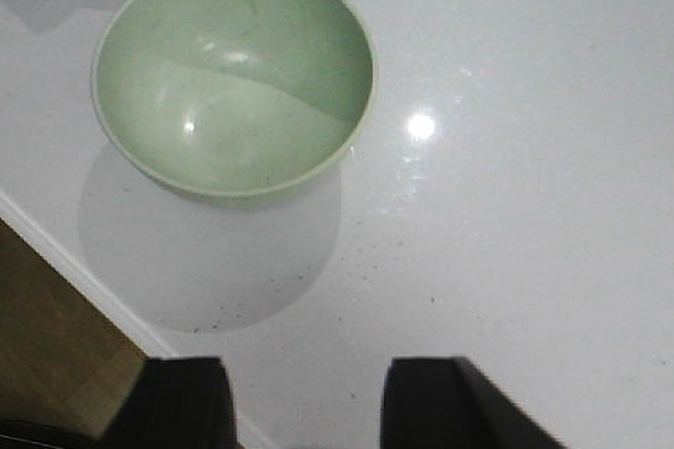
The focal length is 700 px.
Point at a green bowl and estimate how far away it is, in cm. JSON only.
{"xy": [233, 66], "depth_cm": 38.8}
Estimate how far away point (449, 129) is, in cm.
39.0
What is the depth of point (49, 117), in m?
0.39
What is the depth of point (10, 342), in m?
1.11
